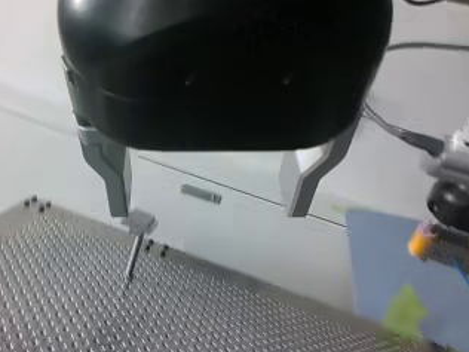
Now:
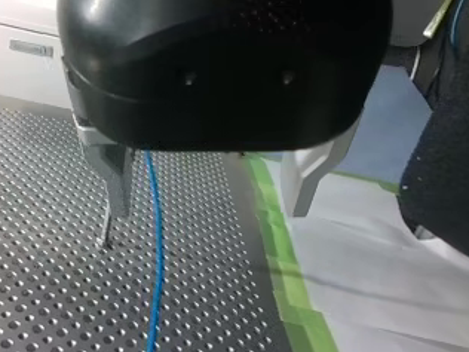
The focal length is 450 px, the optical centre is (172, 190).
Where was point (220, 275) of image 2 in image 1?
out of view
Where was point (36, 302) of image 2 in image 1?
out of view
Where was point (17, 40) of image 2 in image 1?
[190, 186]
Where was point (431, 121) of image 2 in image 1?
out of view
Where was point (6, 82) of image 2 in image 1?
[170, 220]
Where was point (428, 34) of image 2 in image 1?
out of view
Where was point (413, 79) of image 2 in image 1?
out of view
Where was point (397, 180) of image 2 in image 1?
out of view
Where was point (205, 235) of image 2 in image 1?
out of view
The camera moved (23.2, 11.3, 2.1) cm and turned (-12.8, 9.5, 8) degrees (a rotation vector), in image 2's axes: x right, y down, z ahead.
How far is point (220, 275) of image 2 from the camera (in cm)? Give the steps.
Same point in image 1: out of view, so can't triangulate
Depth ~ 50.6 cm
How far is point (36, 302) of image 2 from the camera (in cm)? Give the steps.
Same point in image 1: out of view, so can't triangulate
Depth ~ 41.4 cm
